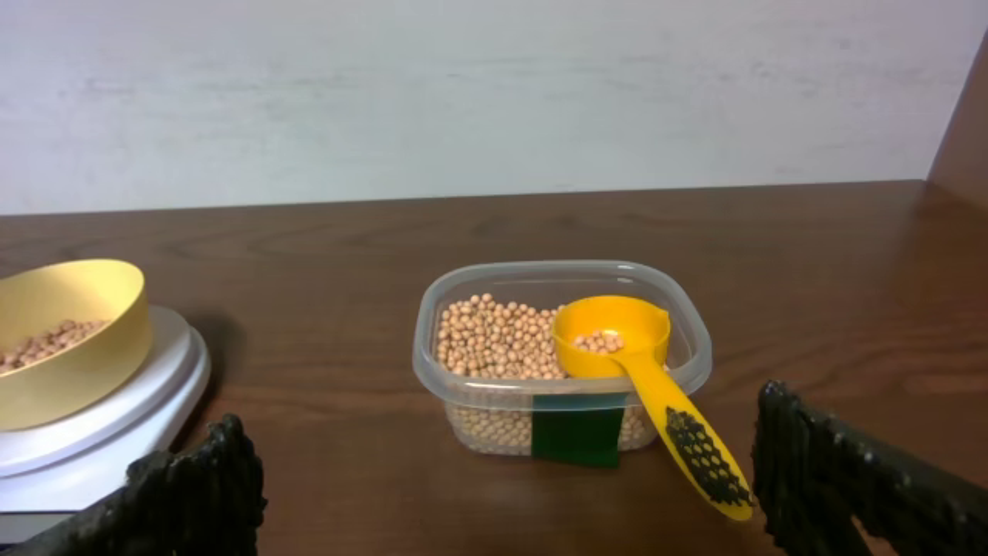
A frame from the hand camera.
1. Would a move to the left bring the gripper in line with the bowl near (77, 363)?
yes
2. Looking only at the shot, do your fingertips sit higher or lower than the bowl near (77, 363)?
lower
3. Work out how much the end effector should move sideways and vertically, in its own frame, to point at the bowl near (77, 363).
21.6 cm left, 7.8 cm down
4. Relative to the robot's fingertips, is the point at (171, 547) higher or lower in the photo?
lower
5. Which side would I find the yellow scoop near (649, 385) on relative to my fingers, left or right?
right
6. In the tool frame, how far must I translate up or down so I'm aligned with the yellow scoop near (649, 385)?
6.9 cm down
